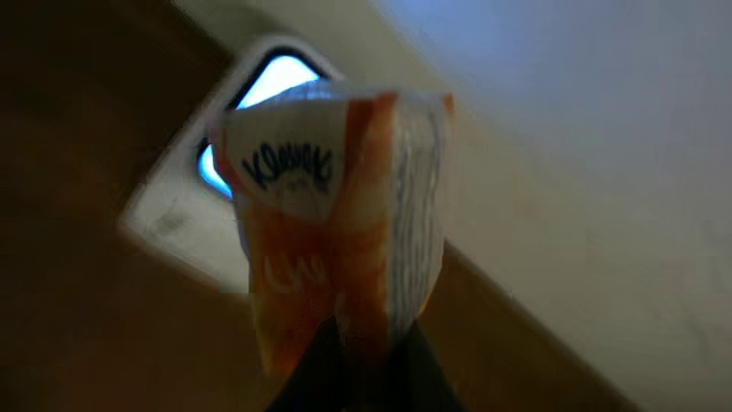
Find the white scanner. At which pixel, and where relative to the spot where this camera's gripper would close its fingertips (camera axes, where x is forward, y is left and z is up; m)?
(172, 223), offset (0.099, 0.100, 0.025)

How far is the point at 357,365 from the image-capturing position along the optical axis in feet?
0.253

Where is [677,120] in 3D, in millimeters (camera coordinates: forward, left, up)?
(190, -163, 43)

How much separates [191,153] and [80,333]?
0.366 feet

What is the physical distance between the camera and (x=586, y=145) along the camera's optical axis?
22.2cm

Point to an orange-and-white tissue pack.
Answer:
(337,218)

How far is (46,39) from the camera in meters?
0.214

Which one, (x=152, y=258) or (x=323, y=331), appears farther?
(x=152, y=258)

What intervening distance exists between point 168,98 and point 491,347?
347 mm

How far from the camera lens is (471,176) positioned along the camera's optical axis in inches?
11.05

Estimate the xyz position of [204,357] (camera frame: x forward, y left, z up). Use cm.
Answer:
(21.9, 9.4, -9.1)

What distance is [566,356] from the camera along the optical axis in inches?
16.71

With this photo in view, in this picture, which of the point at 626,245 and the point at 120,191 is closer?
the point at 120,191

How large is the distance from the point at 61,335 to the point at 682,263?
0.389 meters

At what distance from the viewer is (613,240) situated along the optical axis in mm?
273

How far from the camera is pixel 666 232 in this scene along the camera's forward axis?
24.8 centimetres

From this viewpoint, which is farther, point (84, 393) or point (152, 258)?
point (152, 258)

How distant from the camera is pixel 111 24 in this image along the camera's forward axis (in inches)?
9.28

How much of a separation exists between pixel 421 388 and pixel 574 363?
0.467 m
